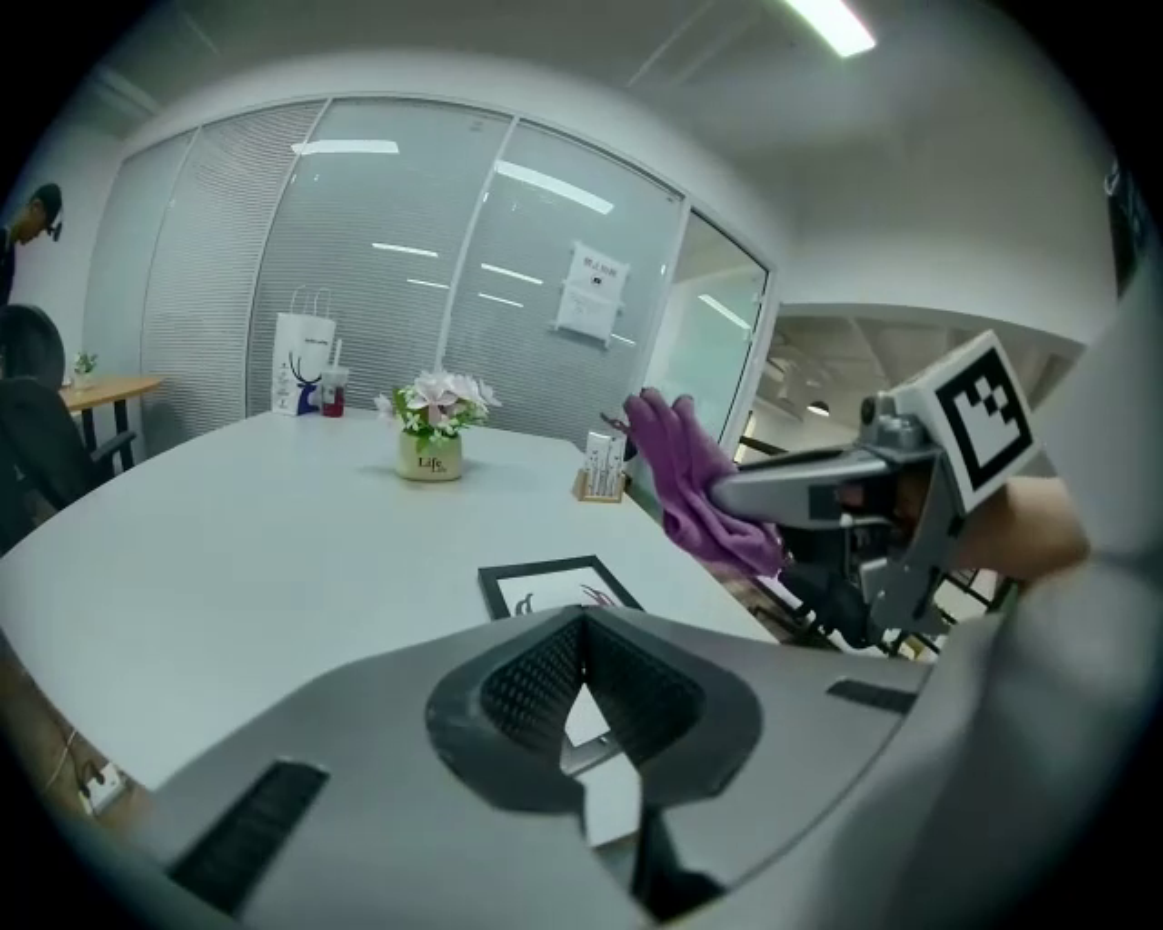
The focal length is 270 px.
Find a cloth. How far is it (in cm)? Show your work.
Pixel: (689, 482)
Edges: (663, 513), (735, 466)
Size in the image = √((735 - 663)² + (513 - 466)²) = 86 px
True size ≈ 5.7 cm
Distance from the camera = focal length × true size / size in the image = 270 × 5.7 / 86 = 17.9 cm
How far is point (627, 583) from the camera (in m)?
0.329
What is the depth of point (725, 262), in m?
1.722
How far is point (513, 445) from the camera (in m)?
0.812
